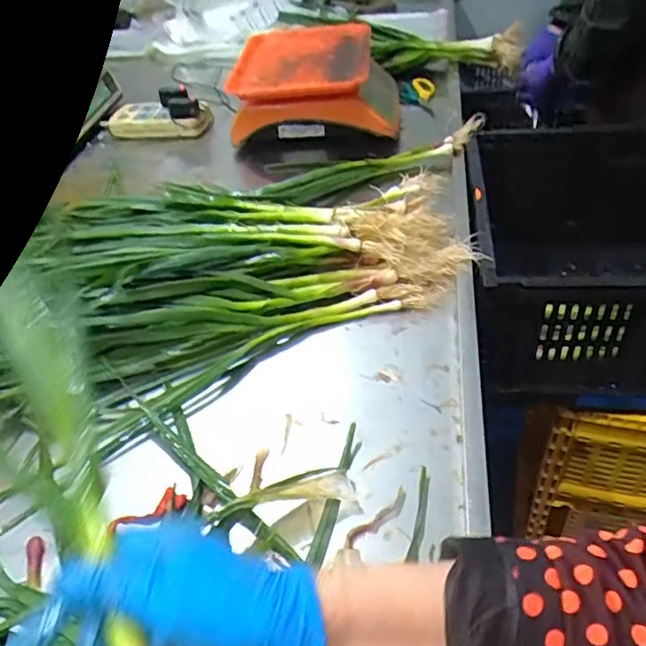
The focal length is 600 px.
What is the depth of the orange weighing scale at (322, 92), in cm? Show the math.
Opposite edges: (223, 87), (398, 87)
Real span ≈ 29.6 cm
Apparent span = 398 − 223 = 175 px
Distance from the camera = focal length × real span ÷ apparent span = 600 × 29.6 ÷ 175 = 101.5 cm
